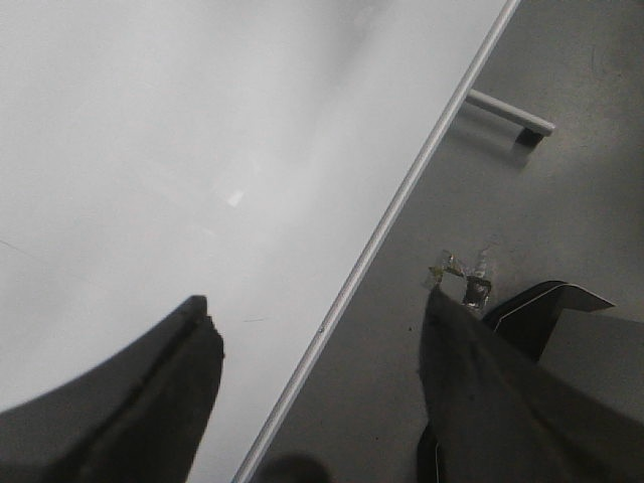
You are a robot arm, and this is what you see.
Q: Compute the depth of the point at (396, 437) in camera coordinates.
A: approximately 105.2 centimetres
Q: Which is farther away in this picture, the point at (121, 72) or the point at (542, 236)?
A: the point at (542, 236)
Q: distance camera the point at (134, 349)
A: approximately 8.9 centimetres
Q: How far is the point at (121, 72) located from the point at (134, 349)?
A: approximately 21.6 centimetres
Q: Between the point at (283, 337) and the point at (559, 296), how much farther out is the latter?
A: approximately 55.8 centimetres
